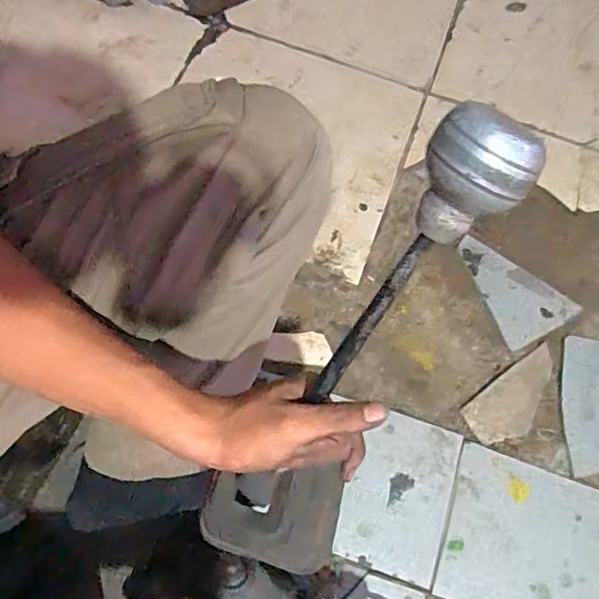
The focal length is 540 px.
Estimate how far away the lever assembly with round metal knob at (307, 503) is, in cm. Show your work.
Opposite edges: (496, 111), (250, 561)
Physical span ≈ 30.6 cm
Span in pixels = √((496 - 250)² + (561 - 111)²) = 513 px
Distance = focal length · physical span / span in pixels = 540 · 30.6 / 513 = 32.2 cm
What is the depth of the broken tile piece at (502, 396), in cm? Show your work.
Opposite edges: (467, 427), (552, 359)
Physical span ≈ 15.1 cm
Span in pixels = √((552 - 467)² + (427 - 359)²) = 109 px
Distance = focal length · physical span / span in pixels = 540 · 15.1 / 109 = 74.8 cm
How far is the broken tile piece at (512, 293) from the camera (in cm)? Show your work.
Opposite edges: (466, 235), (530, 344)
Physical span ≈ 19.0 cm
Span in pixels = √((530 - 466)² + (344 - 235)²) = 126 px
Distance = focal length · physical span / span in pixels = 540 · 19.0 / 126 = 81.4 cm
